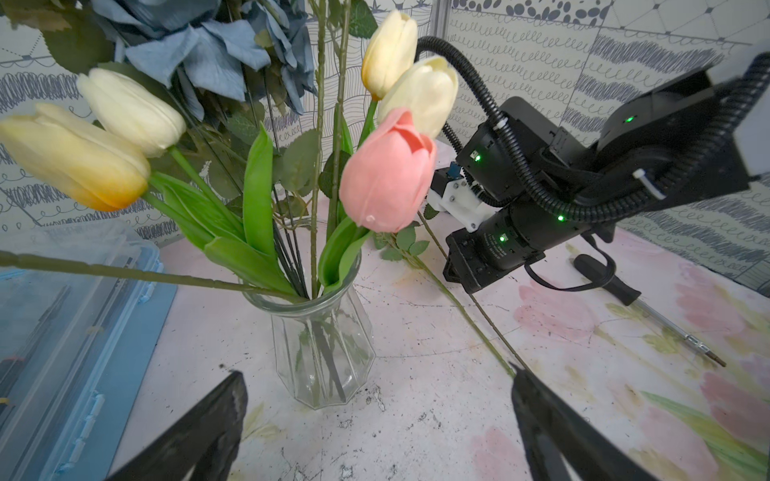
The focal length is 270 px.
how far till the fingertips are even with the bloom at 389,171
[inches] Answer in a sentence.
Moving straight along its axis, the tool tip reaches the level of the bloom at 389,171 after 1.1in.
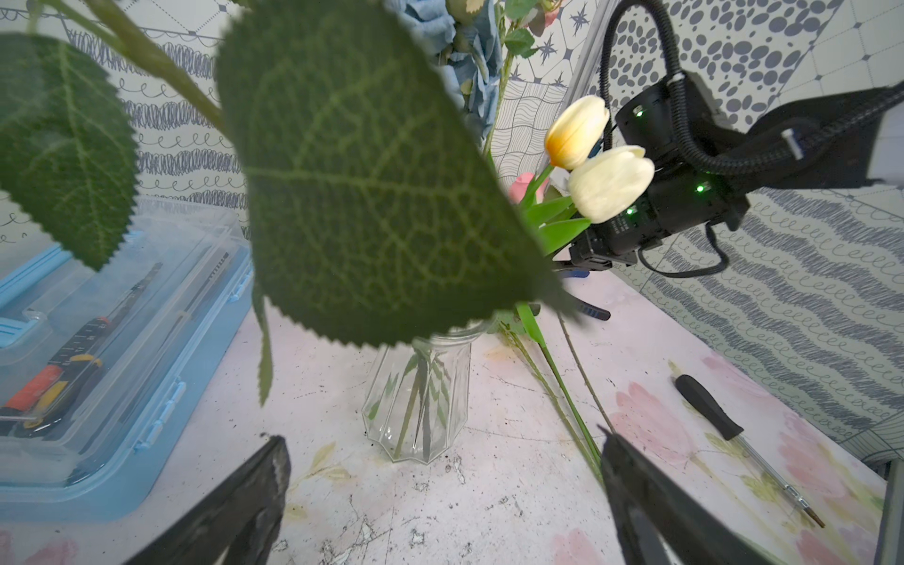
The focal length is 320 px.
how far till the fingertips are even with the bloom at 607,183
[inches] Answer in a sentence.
Moving straight along its axis, the tool tip reaches the level of the bloom at 607,183 after 4.6in.
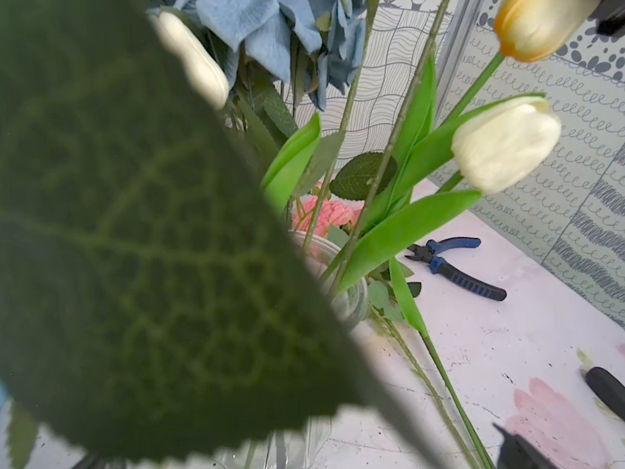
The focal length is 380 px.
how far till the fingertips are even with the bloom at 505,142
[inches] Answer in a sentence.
Moving straight along its axis, the tool tip reaches the level of the bloom at 505,142 after 4.1in.
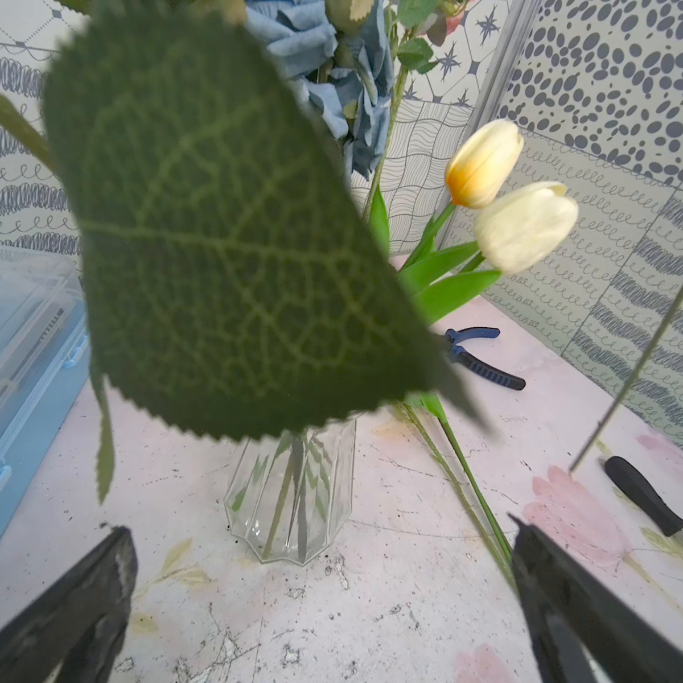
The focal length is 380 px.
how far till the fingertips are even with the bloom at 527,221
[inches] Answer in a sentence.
Moving straight along its axis, the tool tip reaches the level of the bloom at 527,221 after 4.6in.
